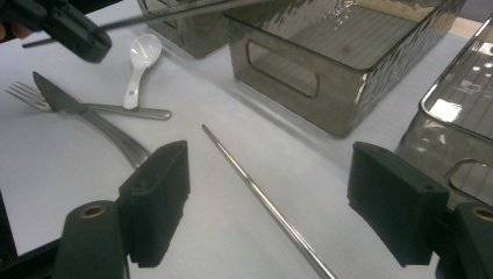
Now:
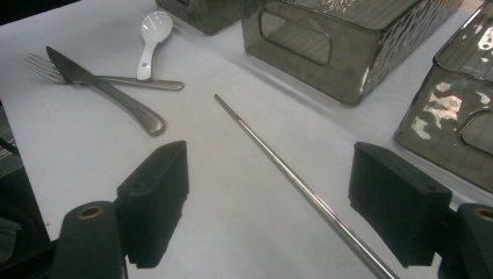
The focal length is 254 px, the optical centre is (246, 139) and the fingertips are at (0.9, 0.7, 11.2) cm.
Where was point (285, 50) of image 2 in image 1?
[273, 80]
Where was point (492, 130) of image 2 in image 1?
[475, 177]
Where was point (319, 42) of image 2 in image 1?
[305, 75]
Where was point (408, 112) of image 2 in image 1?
[398, 149]
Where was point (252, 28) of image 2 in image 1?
[240, 55]
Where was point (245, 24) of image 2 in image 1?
[233, 52]
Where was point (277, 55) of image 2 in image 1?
[265, 83]
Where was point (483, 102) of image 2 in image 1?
[468, 152]
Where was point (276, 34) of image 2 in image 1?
[263, 62]
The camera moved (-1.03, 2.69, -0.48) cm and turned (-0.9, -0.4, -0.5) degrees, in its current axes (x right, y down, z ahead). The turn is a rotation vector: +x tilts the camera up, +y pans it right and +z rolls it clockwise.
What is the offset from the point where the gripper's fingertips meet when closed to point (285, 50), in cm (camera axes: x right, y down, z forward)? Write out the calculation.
Same point in image 1: (273, 80)
Lens distortion: small
Without the rotation = (273, 80) rotated by (0.9, 0.4, 0.5) degrees = (275, 76)
Parallax in y = 76 - 50 = 26 px
Pixels from centre = 76 - 139 = -63 px
Depth = (focal length · move down - pixels from centre · move ahead) / parallax = (254 · 2.69 - (-63) · (-0.48)) / 26 = (683.26 - 30.24) / 26 = 653.02 / 26 = 25.1 cm
Right of the camera = (x - centre x) · depth / focal length = (285 - 246) · 25.1 / 254 = 3.9 cm
Down from the camera = (y - centre y) · depth / focal length = (50 - 139) · 25.1 / 254 = -8.8 cm
From the fingertips = (right, down, depth) - fingertips = (3.9, -8.8, 25.1) - (0.9, 0.7, 11.2) = (3.0, -9.5, 13.9) cm
If I closed now, would that point be between the fingertips? no
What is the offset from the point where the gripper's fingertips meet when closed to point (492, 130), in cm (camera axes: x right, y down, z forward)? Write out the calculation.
Same point in image 1: (475, 177)
Lens distortion: small
Without the rotation = (475, 177) rotated by (0.9, 0.4, 0.5) degrees = (477, 175)
Parallax in y = 175 - 130 = 45 px
Pixels from centre = 175 - 139 = 36 px
Depth = (focal length · move down - pixels from centre · move ahead) / parallax = (254 · 2.69 - 36 · (-0.48)) / 45 = (683.26 - (-17.28)) / 45 = 700.54 / 45 = 15.6 cm
Right of the camera ≈ 15.3 cm
Down from the camera ≈ -0.6 cm
From the fingertips = (right, down, depth) - fingertips = (15.3, -0.6, 15.6) - (0.9, 0.7, 11.2) = (14.4, -1.3, 4.4) cm
If I closed now, would that point be between the fingertips? no
